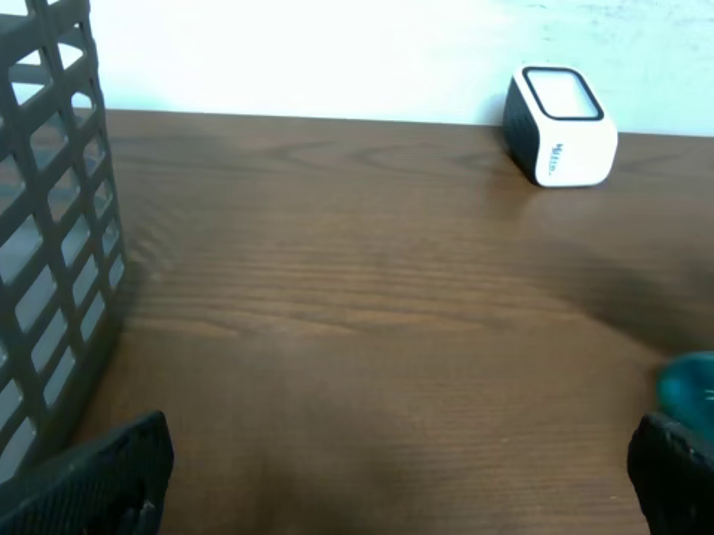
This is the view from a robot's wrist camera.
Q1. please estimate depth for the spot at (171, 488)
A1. approximately 0.230 metres

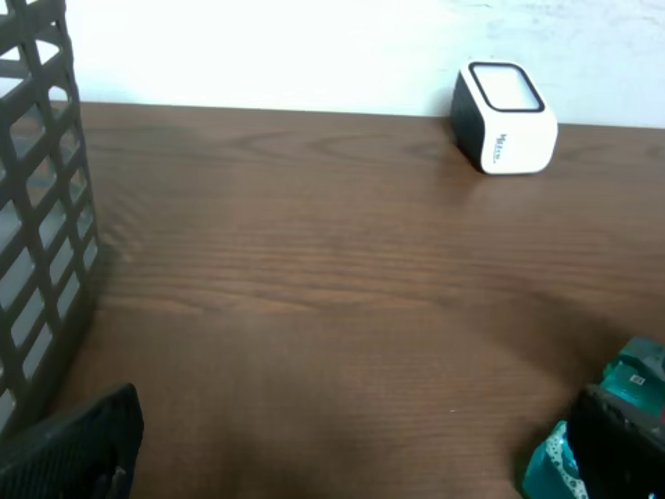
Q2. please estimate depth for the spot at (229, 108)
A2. approximately 0.565 metres

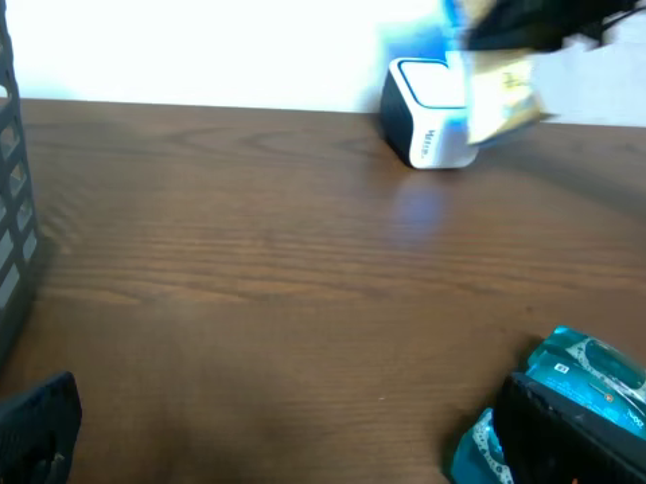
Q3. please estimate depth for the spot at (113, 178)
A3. approximately 0.399 metres

